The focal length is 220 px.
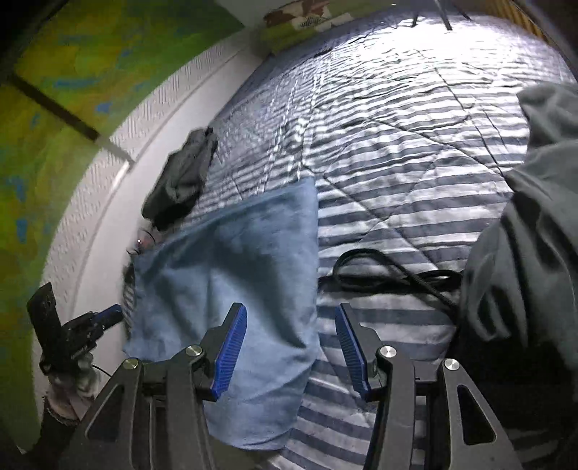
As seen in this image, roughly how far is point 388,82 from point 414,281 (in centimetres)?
29.7

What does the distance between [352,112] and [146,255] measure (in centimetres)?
47.6

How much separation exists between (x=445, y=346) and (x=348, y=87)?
39.0cm

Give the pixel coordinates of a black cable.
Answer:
[415, 279]

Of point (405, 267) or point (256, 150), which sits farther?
point (256, 150)

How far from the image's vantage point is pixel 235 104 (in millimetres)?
836

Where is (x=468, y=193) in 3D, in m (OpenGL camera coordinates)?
(0.143, 0.041, -0.130)

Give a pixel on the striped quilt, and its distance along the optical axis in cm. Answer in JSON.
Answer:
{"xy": [397, 152], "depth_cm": 19.0}

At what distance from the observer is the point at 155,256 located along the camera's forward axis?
37.3 cm

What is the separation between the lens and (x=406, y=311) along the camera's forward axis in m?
0.131

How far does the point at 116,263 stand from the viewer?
65.8 cm

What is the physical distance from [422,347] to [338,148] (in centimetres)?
22.9

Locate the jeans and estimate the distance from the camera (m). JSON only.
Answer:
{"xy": [231, 275], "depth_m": 0.226}

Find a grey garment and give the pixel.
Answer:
[524,224]

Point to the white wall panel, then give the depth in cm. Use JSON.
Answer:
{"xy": [108, 203], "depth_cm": 61.5}

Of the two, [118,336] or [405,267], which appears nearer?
[405,267]

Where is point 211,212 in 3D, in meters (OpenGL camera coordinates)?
(-0.150, 0.063, -0.399)

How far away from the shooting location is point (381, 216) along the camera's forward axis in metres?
0.177

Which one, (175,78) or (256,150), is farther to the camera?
(175,78)

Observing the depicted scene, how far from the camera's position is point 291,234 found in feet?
0.638

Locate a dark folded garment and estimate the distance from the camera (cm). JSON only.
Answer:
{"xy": [181, 181], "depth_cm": 42.4}

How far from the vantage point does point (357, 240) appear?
0.598ft

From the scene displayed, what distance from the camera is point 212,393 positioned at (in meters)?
0.058
